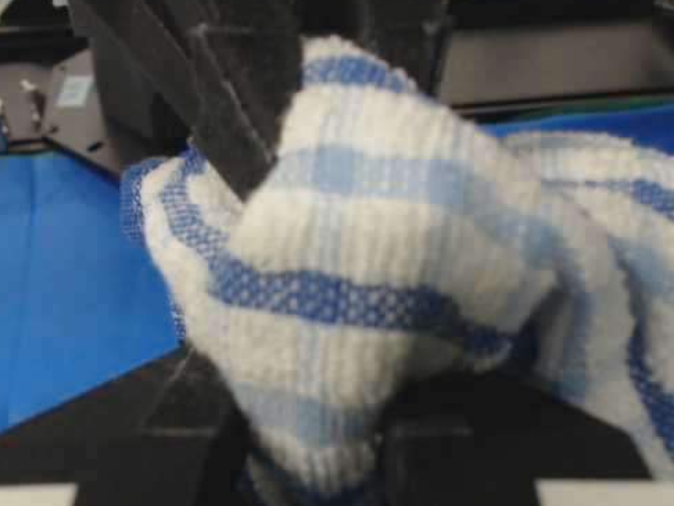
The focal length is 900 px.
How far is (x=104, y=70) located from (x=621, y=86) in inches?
13.63

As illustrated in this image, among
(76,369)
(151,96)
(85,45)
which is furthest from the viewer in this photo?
(85,45)

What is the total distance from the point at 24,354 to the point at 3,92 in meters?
0.269

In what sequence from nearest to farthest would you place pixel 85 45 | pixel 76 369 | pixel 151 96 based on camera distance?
pixel 76 369, pixel 151 96, pixel 85 45

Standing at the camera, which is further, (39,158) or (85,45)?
(85,45)

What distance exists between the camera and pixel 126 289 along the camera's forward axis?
19.29 inches

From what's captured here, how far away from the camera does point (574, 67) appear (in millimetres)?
675

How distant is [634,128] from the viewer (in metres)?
0.591

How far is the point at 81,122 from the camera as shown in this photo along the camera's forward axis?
0.579 meters

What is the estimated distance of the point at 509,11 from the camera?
2.405 ft

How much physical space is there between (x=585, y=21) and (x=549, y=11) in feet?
0.097

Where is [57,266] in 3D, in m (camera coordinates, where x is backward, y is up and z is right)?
(-0.503, -0.008, -0.157)

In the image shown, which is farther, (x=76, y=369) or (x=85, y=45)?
(x=85, y=45)

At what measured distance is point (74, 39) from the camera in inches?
27.12

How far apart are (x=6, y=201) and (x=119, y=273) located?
0.103 m

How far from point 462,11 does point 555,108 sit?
0.162 meters

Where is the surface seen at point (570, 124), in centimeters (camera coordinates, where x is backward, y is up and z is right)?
(-59.1, 8.3, 15.1)

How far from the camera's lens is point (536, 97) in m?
0.618

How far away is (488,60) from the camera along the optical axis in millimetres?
685

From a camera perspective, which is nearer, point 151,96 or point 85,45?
point 151,96

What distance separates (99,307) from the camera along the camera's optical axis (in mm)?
480

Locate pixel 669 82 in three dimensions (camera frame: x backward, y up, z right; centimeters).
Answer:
(-65.6, 12.2, 23.8)
